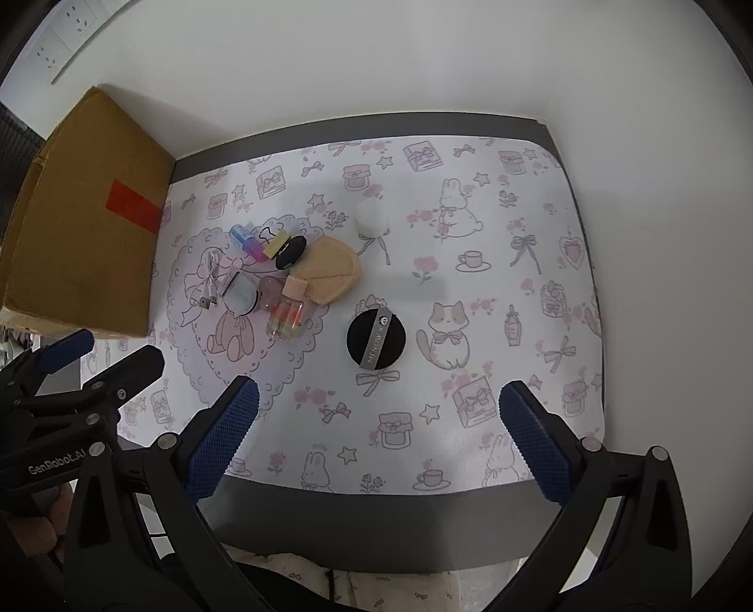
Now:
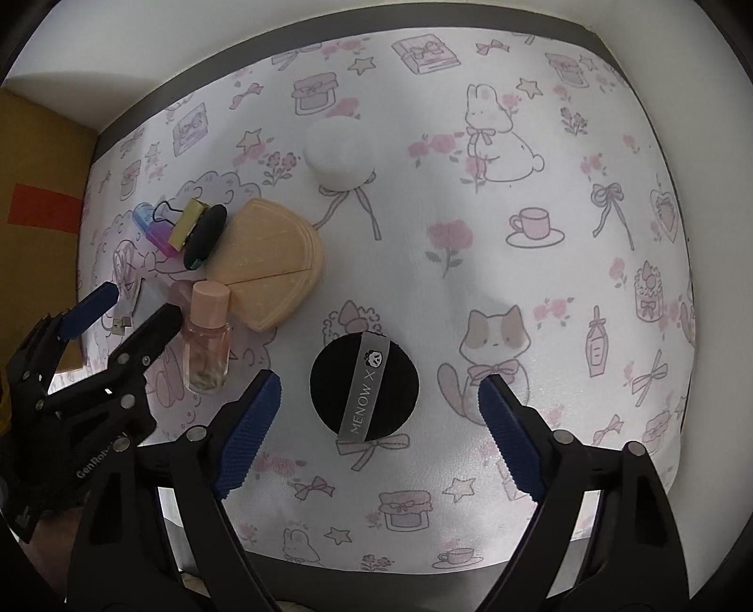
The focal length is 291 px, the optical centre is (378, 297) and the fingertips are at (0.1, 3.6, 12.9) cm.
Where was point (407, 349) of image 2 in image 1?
[400, 319]
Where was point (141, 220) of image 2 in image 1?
[239, 236]
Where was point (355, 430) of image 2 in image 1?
[370, 360]
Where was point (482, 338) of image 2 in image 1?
[440, 317]
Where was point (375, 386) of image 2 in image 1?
[383, 335]
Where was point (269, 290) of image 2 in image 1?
[331, 283]
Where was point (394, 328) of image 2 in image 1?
[394, 309]
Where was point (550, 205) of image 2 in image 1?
[484, 249]
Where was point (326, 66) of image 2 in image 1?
[363, 159]
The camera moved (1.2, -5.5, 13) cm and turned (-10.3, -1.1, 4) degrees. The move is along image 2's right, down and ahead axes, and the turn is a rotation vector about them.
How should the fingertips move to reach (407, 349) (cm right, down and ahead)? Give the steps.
Match in image 1: (400, 319)
Lens distortion: small
Without the rotation = (400, 319) rotated by (10.3, 1.1, -4) degrees = (405, 265)
Shift in y = 265 − 349 = -84 px
Pixels from centre = 265 − 297 = -32 px
Depth = (focal length × move down − pixels from centre × move ahead) / shift = (291 × (-5.5) − (-32) × 13) / (-84) = (-1600.5 − (-416)) / (-84) = -1184.5 / (-84) = 14.1 cm
Right of the camera = (x − centre x) × depth / focal length = (407 − 378) × 14.1 / 291 = 1.4 cm
Down from the camera = (y − centre y) × depth / focal length = (349 − 297) × 14.1 / 291 = 2.5 cm
Offset = (right, down, depth) − fingertips = (1.4, 2.5, 14.1) − (0.1, 3.6, 12.9) = (1.3, -1.1, 1.2) cm
If I closed now, would that point be between the fingertips? maybe
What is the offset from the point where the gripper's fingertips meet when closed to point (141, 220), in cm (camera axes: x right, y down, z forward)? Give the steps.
Match in image 1: (239, 236)
Lens distortion: too large to triangulate
Depth ≈ 14.8 cm
Right of the camera ≈ -16.7 cm
Down from the camera ≈ -5.4 cm
Offset = (right, down, depth) − fingertips = (-16.7, -5.4, 14.8) − (0.1, 3.6, 12.9) = (-16.8, -9.0, 1.9) cm
If I closed now, would that point be between the fingertips? no
